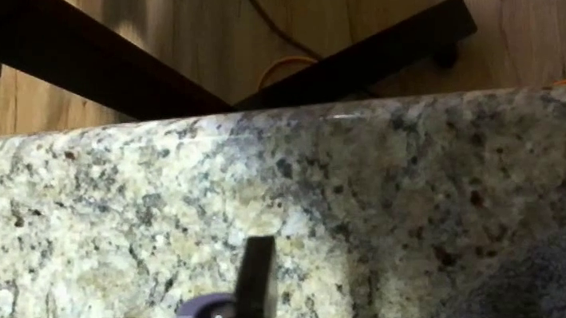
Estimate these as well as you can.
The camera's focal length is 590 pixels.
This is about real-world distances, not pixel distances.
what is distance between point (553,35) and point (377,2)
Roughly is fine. Approx. 33 cm.
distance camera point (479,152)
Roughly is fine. Approx. 23 cm.
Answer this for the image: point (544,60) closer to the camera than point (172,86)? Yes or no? No.
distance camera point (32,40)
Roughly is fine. Approx. 64 cm.
